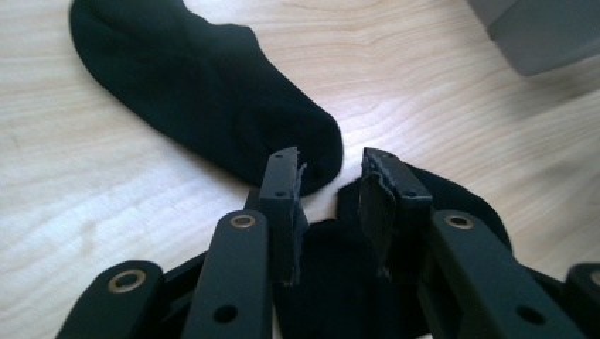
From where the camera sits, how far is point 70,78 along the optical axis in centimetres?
16.7

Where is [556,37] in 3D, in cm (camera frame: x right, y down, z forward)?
(19.4, -10.0, 23.1)

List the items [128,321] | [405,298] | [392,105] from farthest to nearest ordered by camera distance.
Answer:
[392,105]
[405,298]
[128,321]

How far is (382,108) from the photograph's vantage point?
216mm

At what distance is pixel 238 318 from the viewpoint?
0.049 m

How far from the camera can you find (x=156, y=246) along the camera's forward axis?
151 mm

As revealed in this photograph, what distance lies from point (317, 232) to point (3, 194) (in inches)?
5.97

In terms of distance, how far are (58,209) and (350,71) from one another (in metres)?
0.190

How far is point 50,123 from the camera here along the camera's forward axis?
0.157 metres

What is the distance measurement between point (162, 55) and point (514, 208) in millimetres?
255

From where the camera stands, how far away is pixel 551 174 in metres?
0.239

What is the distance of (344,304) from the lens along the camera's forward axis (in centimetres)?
16.1

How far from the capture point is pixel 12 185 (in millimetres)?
144

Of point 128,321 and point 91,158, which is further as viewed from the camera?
point 91,158

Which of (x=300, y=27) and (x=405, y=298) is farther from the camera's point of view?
(x=300, y=27)

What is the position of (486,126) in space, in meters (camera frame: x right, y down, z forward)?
(0.144, -0.034, 0.237)

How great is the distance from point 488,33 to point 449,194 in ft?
0.586
